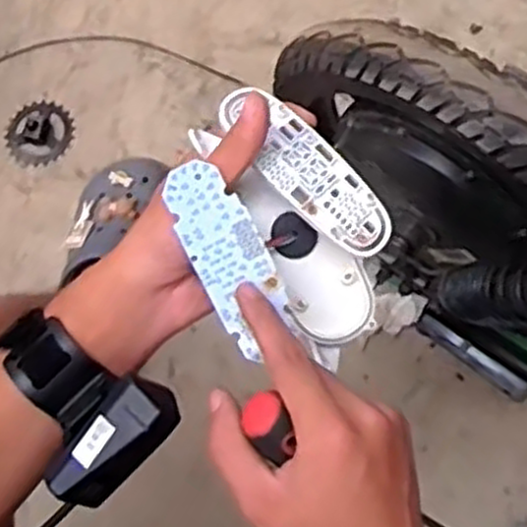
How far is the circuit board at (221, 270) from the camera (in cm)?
39.9
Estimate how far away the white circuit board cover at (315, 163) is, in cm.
42.2
